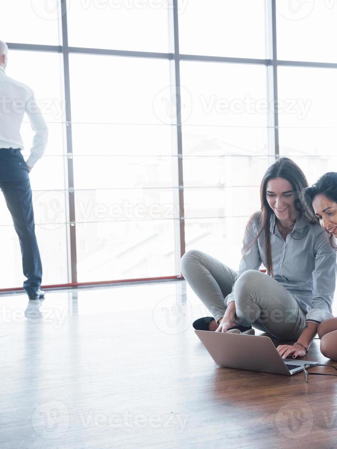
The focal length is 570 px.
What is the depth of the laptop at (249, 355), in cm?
177.2
